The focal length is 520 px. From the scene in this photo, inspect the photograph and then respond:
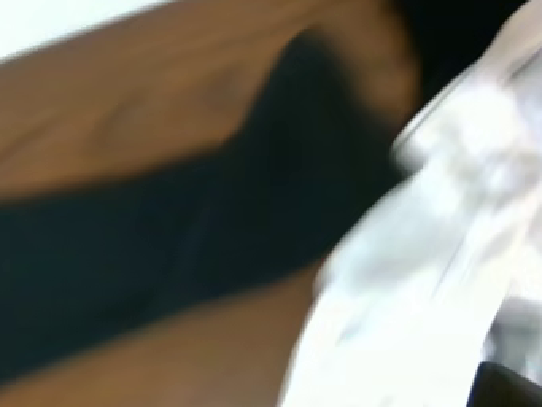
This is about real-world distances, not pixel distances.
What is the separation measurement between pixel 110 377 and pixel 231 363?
3.42 inches

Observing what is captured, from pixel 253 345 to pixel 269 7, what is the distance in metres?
0.224

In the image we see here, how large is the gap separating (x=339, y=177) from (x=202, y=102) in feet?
0.354

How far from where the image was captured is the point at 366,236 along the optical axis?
0.286 meters

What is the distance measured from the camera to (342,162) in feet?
1.057

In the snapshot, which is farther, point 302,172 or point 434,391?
point 302,172

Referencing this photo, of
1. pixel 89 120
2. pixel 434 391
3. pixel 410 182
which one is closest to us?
pixel 434 391

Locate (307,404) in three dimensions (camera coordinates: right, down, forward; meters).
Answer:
(0.020, 0.111, 0.288)

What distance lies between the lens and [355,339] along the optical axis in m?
0.277

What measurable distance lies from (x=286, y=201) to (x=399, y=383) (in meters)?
0.123

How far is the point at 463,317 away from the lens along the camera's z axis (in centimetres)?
25.9

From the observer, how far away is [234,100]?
34.8cm

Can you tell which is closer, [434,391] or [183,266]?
[434,391]

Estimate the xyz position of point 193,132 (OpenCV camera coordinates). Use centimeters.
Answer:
(-5.4, -4.9, 35.1)

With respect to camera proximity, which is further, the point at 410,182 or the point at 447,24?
the point at 447,24

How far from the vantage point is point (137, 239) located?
1.142 feet

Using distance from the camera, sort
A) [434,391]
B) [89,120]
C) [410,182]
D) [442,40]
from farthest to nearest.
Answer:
[89,120] > [442,40] > [410,182] > [434,391]

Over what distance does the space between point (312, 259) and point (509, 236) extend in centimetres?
10.7

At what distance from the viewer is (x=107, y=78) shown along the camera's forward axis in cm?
37.6

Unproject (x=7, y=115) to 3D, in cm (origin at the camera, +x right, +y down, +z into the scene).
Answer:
(-21.2, -7.1, 39.4)

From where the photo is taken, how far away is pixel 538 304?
10.07 inches

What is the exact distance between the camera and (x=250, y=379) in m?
0.314

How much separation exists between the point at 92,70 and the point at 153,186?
108mm
